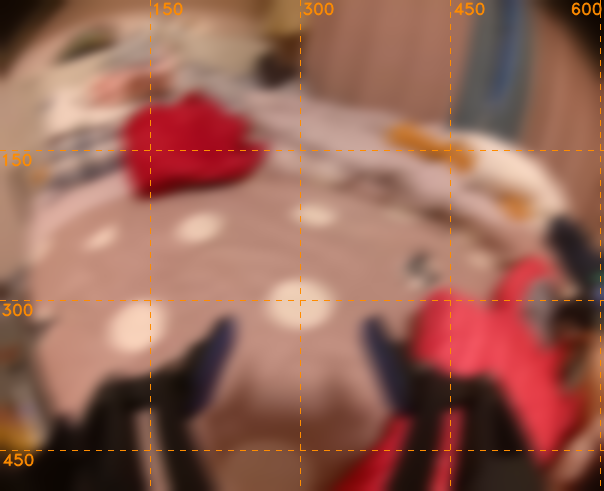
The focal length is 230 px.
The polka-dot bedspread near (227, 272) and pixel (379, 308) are 18 cm apart.
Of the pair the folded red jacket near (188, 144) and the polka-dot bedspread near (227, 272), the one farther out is the folded red jacket.
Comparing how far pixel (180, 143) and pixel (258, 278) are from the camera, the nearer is pixel (258, 278).
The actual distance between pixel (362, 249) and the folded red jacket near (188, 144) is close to 38 cm.
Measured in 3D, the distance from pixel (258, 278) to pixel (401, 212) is 31 cm.
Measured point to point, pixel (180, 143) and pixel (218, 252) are 27 cm apart.
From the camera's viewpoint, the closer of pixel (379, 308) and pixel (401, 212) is pixel (379, 308).
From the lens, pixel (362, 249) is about 32 cm away.
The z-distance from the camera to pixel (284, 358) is 19 cm.
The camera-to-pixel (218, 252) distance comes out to 28 cm.
